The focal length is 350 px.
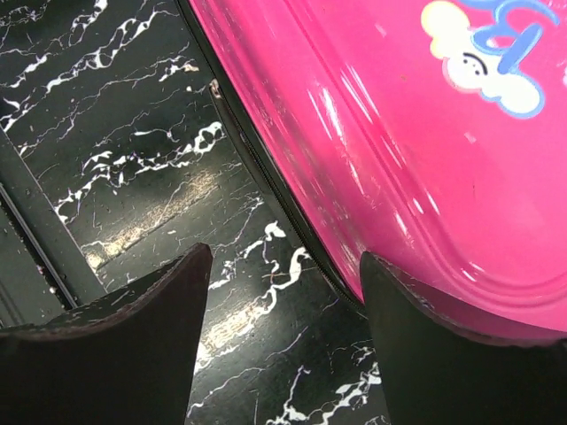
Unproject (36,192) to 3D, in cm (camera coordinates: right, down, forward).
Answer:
(-27.5, -2.6, 37.7)

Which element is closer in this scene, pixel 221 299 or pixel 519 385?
pixel 519 385

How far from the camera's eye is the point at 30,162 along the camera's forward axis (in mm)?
380

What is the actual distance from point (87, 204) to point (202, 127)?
15.0 centimetres

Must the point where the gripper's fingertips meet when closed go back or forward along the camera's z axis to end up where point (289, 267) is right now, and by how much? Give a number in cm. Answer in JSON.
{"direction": "forward", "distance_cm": 21.4}

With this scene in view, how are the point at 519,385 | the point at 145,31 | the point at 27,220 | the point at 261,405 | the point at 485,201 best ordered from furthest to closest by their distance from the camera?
the point at 145,31 > the point at 27,220 > the point at 261,405 > the point at 485,201 > the point at 519,385

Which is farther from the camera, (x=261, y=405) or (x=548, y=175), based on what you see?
(x=261, y=405)

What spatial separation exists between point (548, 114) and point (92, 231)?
1.292 ft

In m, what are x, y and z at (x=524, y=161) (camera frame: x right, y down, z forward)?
(0.096, -0.022, 0.139)

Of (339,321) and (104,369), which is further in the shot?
(339,321)

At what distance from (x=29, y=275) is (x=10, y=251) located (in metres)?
0.035

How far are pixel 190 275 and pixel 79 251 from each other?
31.0 centimetres

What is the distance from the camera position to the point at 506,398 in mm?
56

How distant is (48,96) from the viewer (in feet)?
1.283

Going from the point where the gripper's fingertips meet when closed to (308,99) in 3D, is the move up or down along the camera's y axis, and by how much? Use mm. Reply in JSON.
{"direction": "up", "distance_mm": 67}

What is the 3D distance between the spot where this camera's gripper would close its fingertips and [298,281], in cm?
21.8

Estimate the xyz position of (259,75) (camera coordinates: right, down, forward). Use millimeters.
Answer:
(-12, -60, 148)

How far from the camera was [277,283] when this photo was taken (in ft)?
1.184

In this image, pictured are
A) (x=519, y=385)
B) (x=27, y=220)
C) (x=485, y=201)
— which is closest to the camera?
(x=519, y=385)

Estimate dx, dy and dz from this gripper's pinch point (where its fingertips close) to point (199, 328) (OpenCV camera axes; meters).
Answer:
(-0.032, 0.024, -0.015)

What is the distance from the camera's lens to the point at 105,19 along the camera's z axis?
0.405 m

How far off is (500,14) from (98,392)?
7.59 inches

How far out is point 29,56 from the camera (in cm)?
39.8

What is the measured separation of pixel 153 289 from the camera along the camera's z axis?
0.102 metres

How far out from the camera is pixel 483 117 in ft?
0.461

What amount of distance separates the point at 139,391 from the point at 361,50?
0.143 meters

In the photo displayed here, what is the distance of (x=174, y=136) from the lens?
15.12 inches
